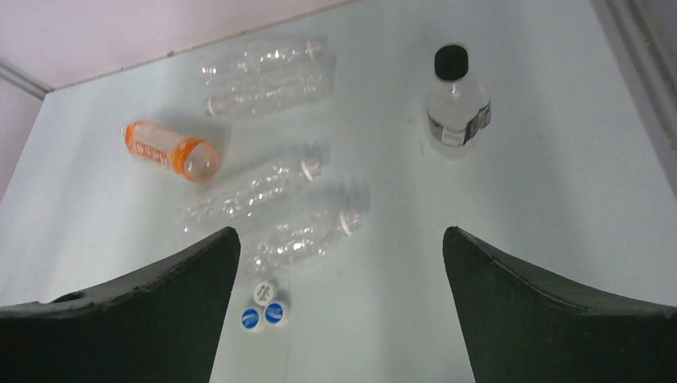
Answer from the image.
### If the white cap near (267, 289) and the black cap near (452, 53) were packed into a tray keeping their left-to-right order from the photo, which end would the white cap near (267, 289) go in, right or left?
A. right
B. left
B. left

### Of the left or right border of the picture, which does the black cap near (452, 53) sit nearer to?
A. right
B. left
A. right

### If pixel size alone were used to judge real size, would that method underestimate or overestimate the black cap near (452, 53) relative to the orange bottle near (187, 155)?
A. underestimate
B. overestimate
B. overestimate

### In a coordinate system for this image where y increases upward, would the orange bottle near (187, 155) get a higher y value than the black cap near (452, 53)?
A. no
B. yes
A. no

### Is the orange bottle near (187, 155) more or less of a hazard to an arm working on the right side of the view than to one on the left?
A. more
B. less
B. less

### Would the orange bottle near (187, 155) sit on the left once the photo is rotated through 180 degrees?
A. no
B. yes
A. no

